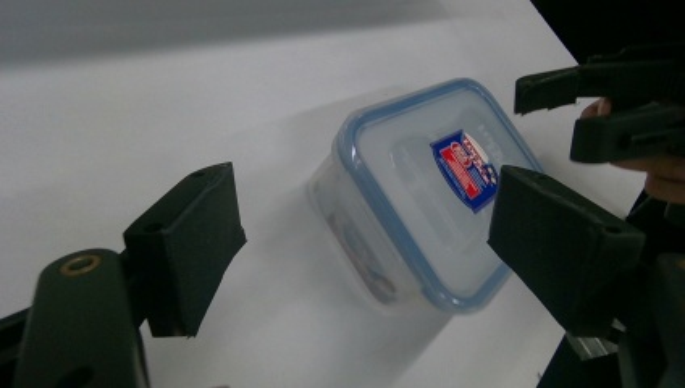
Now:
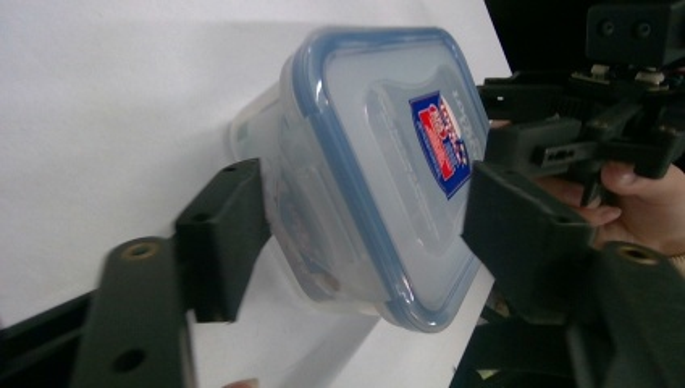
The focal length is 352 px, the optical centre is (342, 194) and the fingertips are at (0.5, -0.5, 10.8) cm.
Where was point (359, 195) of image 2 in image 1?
[389, 218]
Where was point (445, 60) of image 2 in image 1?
[469, 102]
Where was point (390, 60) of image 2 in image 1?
[411, 118]
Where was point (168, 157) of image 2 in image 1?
[271, 210]
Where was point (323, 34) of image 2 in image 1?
[355, 115]
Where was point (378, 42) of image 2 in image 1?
[400, 108]
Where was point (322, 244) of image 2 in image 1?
[374, 256]
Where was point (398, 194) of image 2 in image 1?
[423, 214]
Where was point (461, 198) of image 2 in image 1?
[488, 210]
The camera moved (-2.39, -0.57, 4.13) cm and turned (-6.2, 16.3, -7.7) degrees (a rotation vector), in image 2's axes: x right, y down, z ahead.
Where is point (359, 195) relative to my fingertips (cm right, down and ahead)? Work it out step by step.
Same point in image 1: (389, 218)
Lens distortion: small
Without the rotation = (389, 218) rotated by (6.2, -16.3, 7.7) degrees = (287, 179)
Disparity in x = 287 - 359 = -72 px
Pixels from centre = 287 - 342 = -55 px
Depth = (focal length × move right - pixels from centre × move ahead) / disparity = (352 × (-2.39) - (-55) × 4.13) / (-72) = (-841.28 - (-227.15)) / (-72) = -614.13 / (-72) = 8.5 cm
Right of the camera = (x - centre x) × depth / focal length = (359 - 342) × 8.5 / 352 = 0.4 cm
Down from the camera = (y - centre y) × depth / focal length = (195 - 194) × 8.5 / 352 = 0.0 cm
From the fingertips = (right, down, depth) - fingertips = (0.4, 0.0, 8.5) - (0.5, -0.5, 10.8) = (-0.1, 0.5, -2.3) cm
Would closing now pinch that exact spot? yes
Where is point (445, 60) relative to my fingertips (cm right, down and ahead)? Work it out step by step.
Same point in image 1: (469, 102)
Lens distortion: small
Without the rotation = (469, 102) rotated by (6.2, -16.3, 7.7) degrees = (379, 78)
Disparity in x = 379 - 445 = -66 px
Pixels from centre = 379 - 342 = 37 px
Depth = (focal length × move right - pixels from centre × move ahead) / disparity = (352 × (-2.39) - 37 × 4.13) / (-66) = (-841.28 - 152.81) / (-66) = -994.09 / (-66) = 15.1 cm
Right of the camera = (x - centre x) × depth / focal length = (445 - 342) × 15.1 / 352 = 4.4 cm
Down from the camera = (y - centre y) × depth / focal length = (60 - 194) × 15.1 / 352 = -5.7 cm
From the fingertips = (right, down, depth) - fingertips = (4.4, -5.7, 15.1) - (0.5, -0.5, 10.8) = (3.9, -5.2, 4.3) cm
Would closing now pinch that exact spot? no
